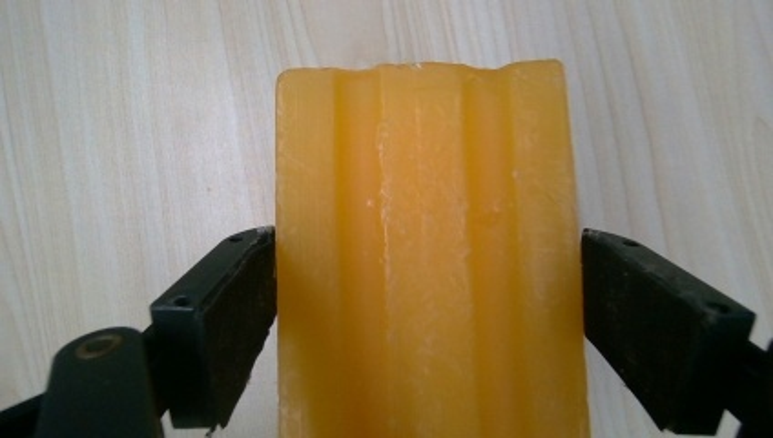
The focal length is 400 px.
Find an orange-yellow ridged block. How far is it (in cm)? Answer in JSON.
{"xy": [427, 239], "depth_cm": 9.2}
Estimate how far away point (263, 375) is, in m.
0.172
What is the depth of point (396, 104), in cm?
9.3
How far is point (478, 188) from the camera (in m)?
0.093
